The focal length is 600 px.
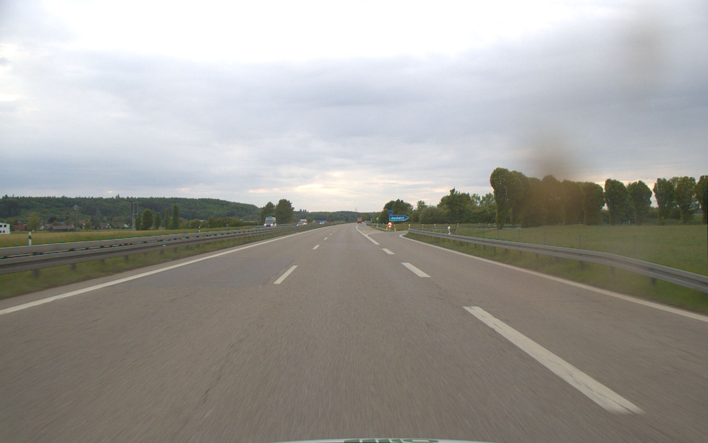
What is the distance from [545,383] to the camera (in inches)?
230

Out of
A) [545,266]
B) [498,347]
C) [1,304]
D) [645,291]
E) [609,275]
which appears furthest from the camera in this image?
[545,266]

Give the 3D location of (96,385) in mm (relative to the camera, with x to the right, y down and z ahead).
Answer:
(-2446, 1476, 5519)

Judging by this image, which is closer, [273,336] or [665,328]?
[273,336]

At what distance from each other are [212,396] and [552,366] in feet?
11.6

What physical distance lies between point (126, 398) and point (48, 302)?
7.23 metres

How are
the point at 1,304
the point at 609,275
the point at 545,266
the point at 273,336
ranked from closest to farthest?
the point at 273,336 → the point at 1,304 → the point at 609,275 → the point at 545,266

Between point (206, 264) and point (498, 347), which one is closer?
point (498, 347)

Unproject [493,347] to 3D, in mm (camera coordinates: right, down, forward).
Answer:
(1656, 1532, 7373)

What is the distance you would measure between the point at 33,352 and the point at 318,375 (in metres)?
3.49

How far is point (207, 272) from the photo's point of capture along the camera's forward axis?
17.7m

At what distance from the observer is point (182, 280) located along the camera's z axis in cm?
1541

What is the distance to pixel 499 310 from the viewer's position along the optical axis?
34.0ft

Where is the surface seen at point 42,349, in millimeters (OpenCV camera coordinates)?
(-3752, 1475, 7044)

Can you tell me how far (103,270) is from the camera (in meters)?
17.5

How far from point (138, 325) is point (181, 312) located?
4.06 feet

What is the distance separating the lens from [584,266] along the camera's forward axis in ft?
56.6

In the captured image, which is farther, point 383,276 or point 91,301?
point 383,276

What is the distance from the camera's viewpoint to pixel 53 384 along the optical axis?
559 centimetres

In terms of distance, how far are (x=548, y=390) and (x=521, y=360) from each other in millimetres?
1209

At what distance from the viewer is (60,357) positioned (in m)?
6.67

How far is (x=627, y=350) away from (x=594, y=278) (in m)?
8.78

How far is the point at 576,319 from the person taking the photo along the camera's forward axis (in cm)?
950
